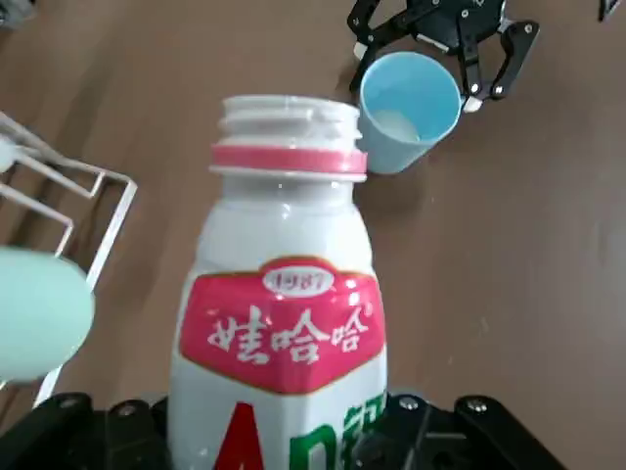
Input: Quick one: depth of the red label near 285,323? Give it in centimeters. Round it. Format: JSON
Output: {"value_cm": 8}
Input: how far away is pixel 559,27 from the red label near 285,323
Give it in centimeters. Round it. Format: JSON
Output: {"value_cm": 50}
Input: Work out how far pixel 384,281 is from the camera's viewpoint. Give it in centimeters. Round it. Format: JSON
Output: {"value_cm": 33}
Input: Distance of pixel 372,100 from camera < 18 cm? Format: JSON
Output: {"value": false}
Input: the camera and pixel 71,170 less than 60 cm apart? Format: JSON
Output: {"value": true}
Input: Say which is nearer to the lens: pixel 559,27 or pixel 561,425. Format: JSON
Output: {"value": "pixel 561,425"}
